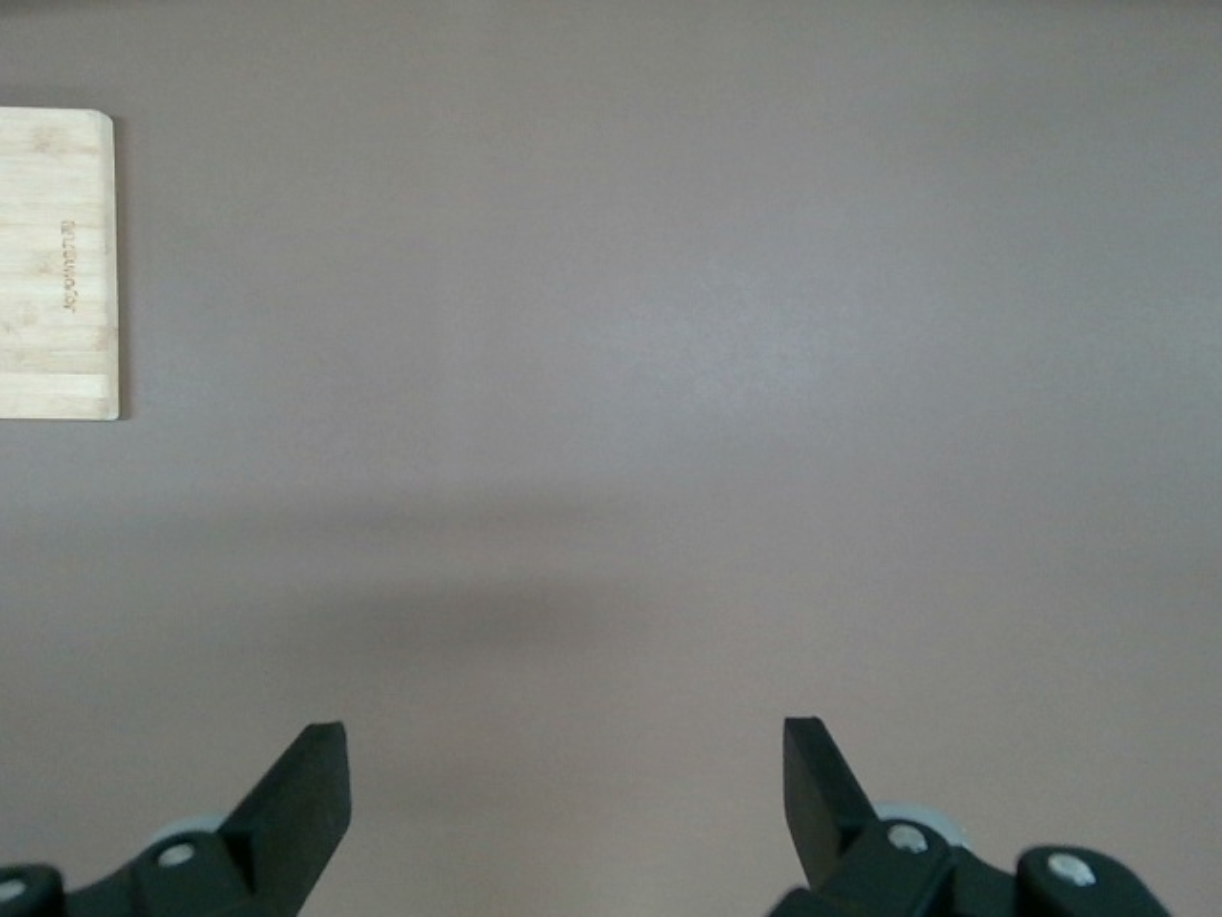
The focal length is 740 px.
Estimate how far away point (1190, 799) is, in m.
0.614
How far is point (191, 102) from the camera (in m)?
0.578
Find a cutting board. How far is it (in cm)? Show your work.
Location: (58, 153)
Edges: (59, 109), (59, 417)
Size in pixels = 417 − 109 = 308 px
True size ≈ 23.8 cm
Depth = focal length × true size / size in pixels = 740 × 23.8 / 308 = 57.2 cm
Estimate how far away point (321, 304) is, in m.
0.588
